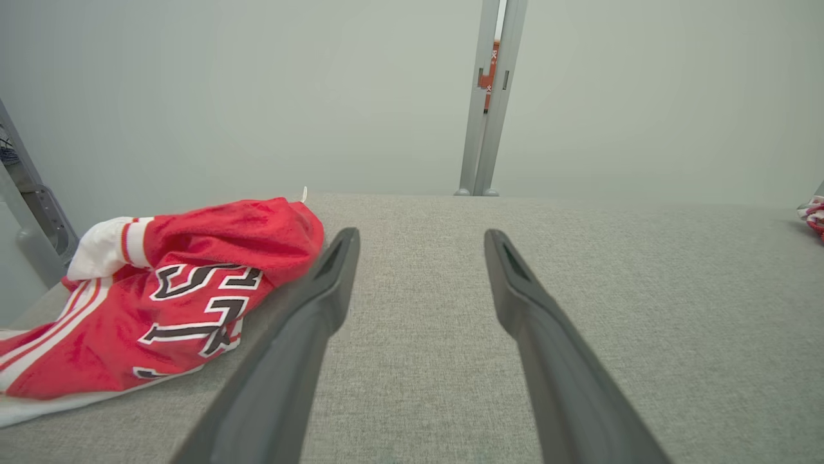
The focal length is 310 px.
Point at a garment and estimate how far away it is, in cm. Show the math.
Pixel: (170, 276)
Edges: (128, 217), (176, 375)
Size in pixels = sqrt((176 - 128)**2 + (375 - 217)**2) = 165 px
True size ~ 9.9 cm
Depth = focal length * true size / size in pixels = 310 * 9.9 / 165 = 18.6 cm
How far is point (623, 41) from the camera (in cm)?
59.8
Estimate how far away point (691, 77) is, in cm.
63.8
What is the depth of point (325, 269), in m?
0.087
